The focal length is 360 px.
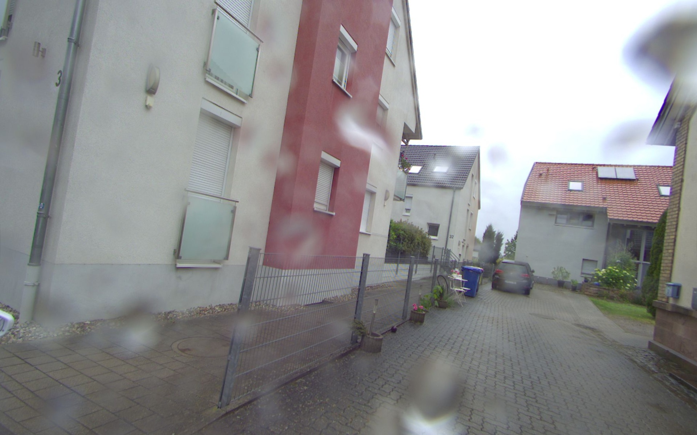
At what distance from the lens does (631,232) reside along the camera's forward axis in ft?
92.0

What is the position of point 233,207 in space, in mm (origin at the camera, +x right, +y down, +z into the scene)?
(-2082, -347, 6404)

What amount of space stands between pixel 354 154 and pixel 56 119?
20.4 feet

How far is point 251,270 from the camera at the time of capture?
277 inches

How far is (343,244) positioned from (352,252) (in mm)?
593

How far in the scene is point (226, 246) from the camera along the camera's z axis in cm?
634

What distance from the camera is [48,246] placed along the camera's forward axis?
4.22 metres

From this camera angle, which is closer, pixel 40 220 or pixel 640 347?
pixel 40 220

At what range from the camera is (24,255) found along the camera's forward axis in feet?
14.6

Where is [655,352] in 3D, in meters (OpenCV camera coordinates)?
(7.04, 2.78, 8.27)

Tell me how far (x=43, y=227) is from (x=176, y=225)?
1.60 metres

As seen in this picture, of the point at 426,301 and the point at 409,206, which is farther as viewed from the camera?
the point at 409,206

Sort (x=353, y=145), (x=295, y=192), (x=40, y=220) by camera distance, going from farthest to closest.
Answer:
(x=353, y=145) → (x=295, y=192) → (x=40, y=220)

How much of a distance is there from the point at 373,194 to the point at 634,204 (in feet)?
72.0

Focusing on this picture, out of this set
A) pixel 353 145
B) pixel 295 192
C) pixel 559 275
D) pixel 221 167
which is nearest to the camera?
pixel 221 167

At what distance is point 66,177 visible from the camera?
4182mm

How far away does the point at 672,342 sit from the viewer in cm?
776

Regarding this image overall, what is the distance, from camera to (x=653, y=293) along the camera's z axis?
14.4 m

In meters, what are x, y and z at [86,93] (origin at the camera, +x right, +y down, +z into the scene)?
(-3.10, -1.52, 4.22)

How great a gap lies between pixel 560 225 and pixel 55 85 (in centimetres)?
2886

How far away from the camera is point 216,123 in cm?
610

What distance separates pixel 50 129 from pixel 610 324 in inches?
607

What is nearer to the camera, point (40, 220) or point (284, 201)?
point (40, 220)
